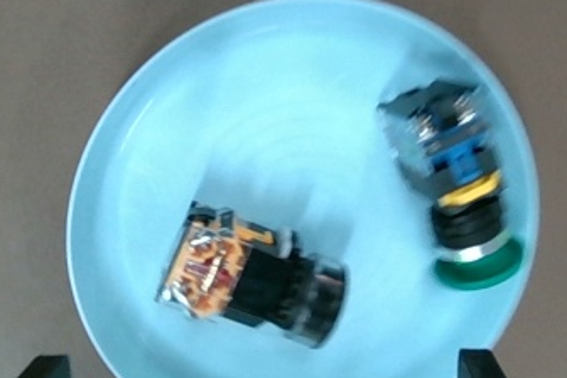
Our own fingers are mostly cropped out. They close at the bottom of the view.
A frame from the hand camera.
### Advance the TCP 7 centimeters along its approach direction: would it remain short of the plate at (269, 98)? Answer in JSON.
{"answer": true}

